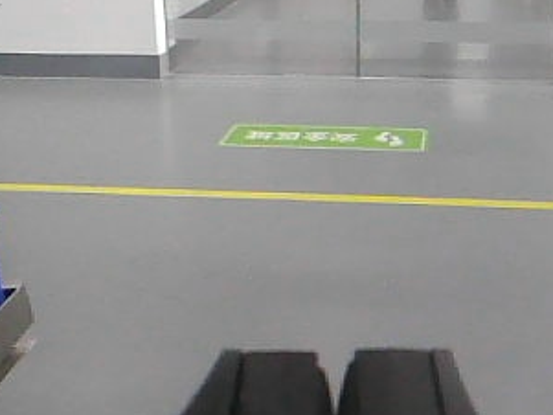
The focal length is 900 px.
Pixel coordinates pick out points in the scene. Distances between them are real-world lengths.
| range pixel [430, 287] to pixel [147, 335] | 0.66 m |
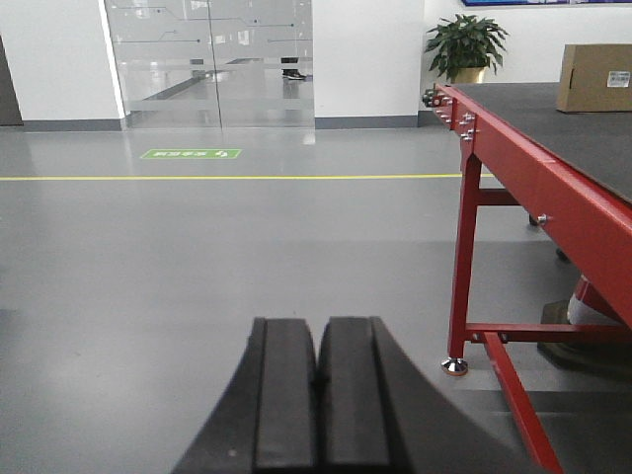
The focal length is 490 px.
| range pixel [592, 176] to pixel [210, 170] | 2.84 m |
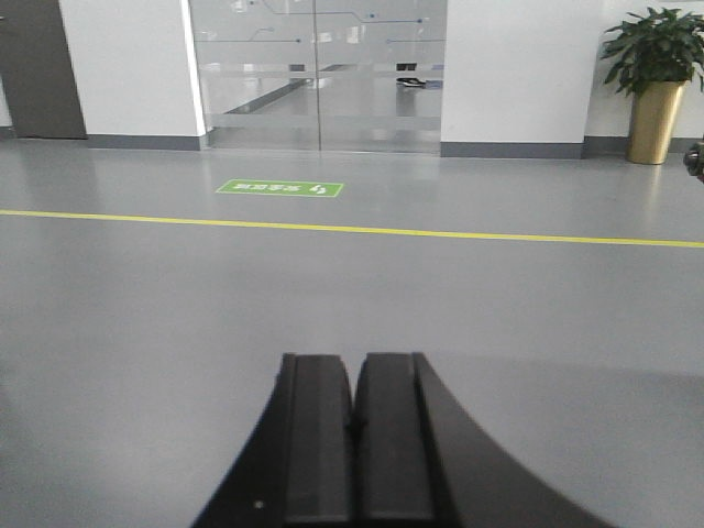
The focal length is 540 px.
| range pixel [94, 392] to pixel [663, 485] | 1.44 m |
